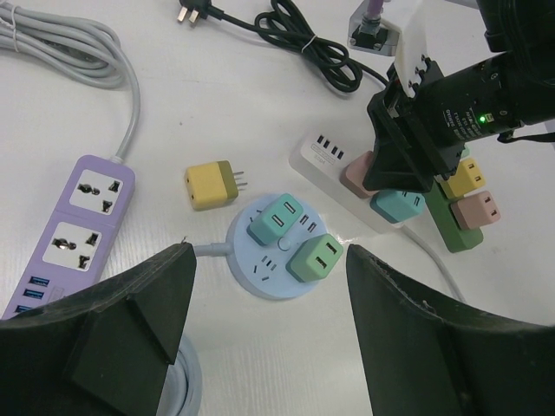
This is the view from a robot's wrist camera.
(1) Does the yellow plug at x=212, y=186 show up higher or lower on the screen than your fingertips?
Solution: Higher.
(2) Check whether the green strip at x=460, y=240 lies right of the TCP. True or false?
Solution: True.
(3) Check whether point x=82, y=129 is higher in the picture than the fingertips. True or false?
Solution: True.
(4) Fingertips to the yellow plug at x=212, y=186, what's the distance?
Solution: 0.200 m.
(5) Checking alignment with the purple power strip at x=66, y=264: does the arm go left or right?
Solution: Left.
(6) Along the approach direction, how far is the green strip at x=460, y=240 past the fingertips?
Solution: 0.180 m.
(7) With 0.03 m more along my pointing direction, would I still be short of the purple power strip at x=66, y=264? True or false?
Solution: True.
